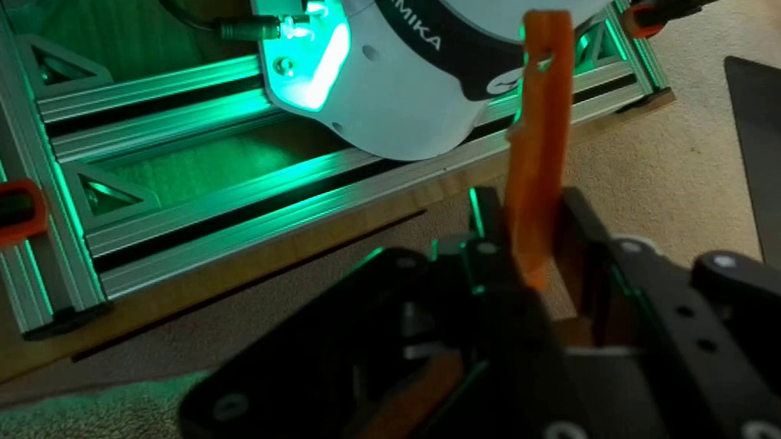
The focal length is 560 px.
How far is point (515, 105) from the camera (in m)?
0.430
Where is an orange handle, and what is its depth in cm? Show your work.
Pixel: (540, 128)
Opposite edges: (511, 145), (565, 152)
Span in pixels = √((565 - 511)² + (152 - 145)²) = 54 px
Actual span ≈ 1.5 cm
Depth = focal length × actual span / span in pixels = 560 × 1.5 / 54 = 15.6 cm
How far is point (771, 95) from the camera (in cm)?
189.7
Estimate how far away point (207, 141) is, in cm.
36.2
